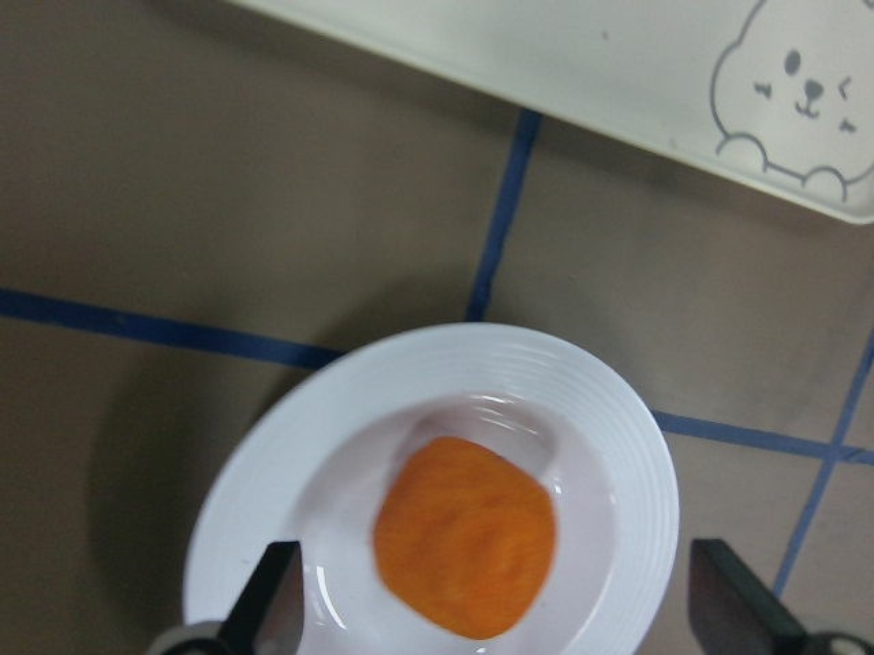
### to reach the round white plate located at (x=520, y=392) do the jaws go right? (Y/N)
Y.

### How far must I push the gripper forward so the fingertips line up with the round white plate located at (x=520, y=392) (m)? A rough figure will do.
0.11 m.

